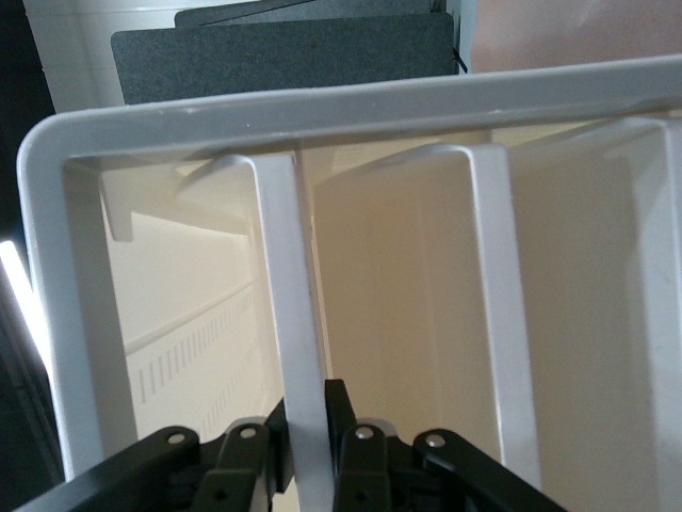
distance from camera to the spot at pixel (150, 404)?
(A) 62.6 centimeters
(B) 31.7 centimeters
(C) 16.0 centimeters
C
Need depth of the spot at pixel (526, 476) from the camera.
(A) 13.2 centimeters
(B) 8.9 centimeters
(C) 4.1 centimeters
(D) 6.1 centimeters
A
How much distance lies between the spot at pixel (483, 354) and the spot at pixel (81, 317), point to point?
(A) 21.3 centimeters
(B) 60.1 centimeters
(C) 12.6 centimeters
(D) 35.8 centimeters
C
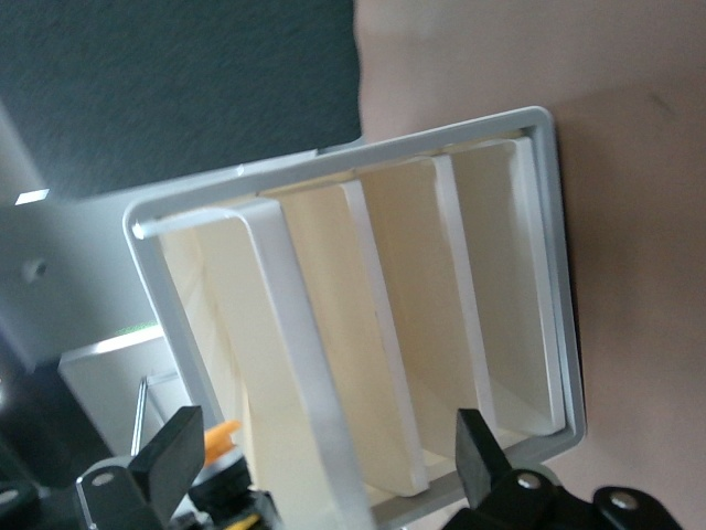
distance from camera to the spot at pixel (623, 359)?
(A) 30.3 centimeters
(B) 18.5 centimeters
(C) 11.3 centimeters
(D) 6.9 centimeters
A
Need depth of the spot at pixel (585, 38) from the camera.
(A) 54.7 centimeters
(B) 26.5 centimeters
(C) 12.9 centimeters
B
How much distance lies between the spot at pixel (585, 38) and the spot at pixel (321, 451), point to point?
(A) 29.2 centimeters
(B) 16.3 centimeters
A
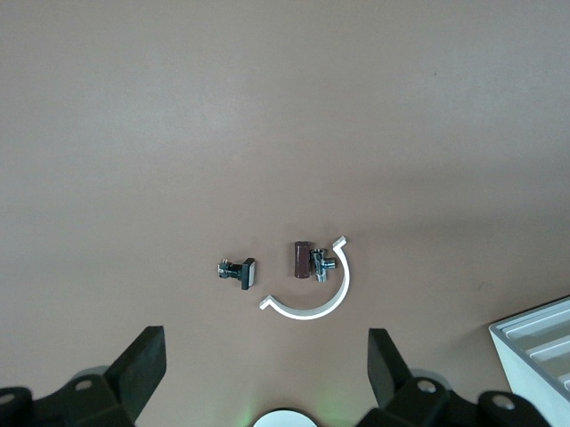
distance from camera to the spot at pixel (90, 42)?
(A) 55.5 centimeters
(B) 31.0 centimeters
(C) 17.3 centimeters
A
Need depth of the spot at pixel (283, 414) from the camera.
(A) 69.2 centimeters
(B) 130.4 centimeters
A
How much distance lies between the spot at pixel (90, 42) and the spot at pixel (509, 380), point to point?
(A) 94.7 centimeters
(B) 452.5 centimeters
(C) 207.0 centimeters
A
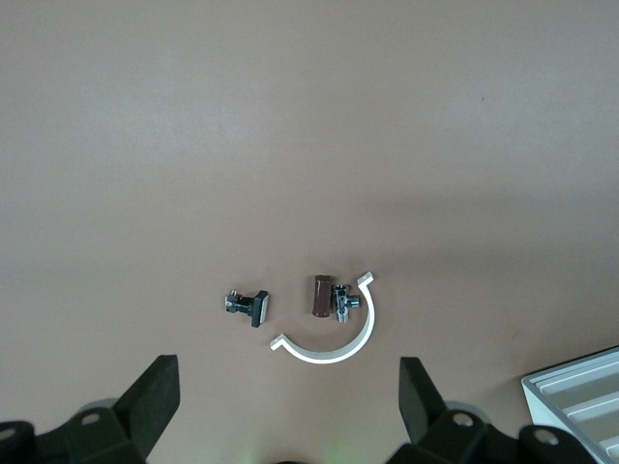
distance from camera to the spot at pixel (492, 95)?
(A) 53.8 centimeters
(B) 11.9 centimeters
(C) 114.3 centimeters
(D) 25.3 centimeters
A
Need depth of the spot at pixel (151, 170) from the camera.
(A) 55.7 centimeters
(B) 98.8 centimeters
A
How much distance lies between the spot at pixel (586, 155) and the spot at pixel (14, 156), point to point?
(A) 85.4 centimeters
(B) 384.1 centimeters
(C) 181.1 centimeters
A
